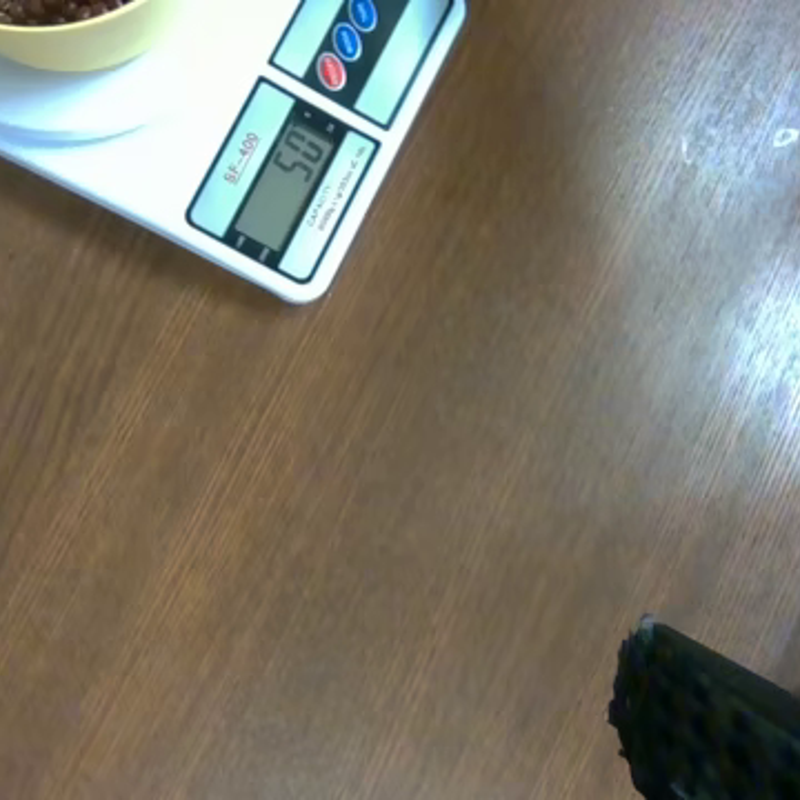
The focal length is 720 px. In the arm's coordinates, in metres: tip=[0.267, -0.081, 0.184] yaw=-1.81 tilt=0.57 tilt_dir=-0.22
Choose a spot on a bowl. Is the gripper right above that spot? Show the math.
Bowl: pixel (98, 43)
Going straight down, the gripper lands at: (295, 543)
Gap right in the picture ≈ -0.068 m
Gap up in the picture ≈ 0.170 m
Picture right, in the arm's axes = (cos(yaw), sin(yaw)) = (cos(-1.81), sin(-1.81)) = (-0.237, -0.972)
Picture up, in the arm's axes = (-sin(yaw), cos(yaw)) = (0.972, -0.237)
Move = gap right × picture right + gap up × picture up = -0.068 × (-0.237, -0.972) + 0.170 × (0.972, -0.237) = (0.181, 0.026) m
Goal = tip + move = (0.267, -0.081) + (0.181, 0.026) = (0.448, -0.055) m
Length of the move = √(0.181² + 0.026²) = 0.183 m
Lined up (within 0.02 m)? 0.183 ≥ 0.02, so no
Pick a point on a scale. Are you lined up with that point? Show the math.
Scale: pixel (232, 141)
Going straight down, the gripper lands at: (295, 543)
Gap right in the picture ≈ -0.027 m
Gap up in the picture ≈ 0.158 m
Picture right, in the arm's axes = (cos(yaw), sin(yaw)) = (cos(-1.81), sin(-1.81)) = (-0.237, -0.972)
Picture up, in the arm's axes = (-sin(yaw), cos(yaw)) = (0.972, -0.237)
Move = gap right × picture right + gap up × picture up = -0.027 × (-0.237, -0.972) + 0.158 × (0.972, -0.237) = (0.160, -0.011) m
Goal = tip + move = (0.267, -0.081) + (0.160, -0.011) = (0.427, -0.092) m
Length of the move = √(0.160² + (-0.011)²) = 0.160 m
Lined up (within 0.02 m)? 0.160 ≥ 0.02, so no
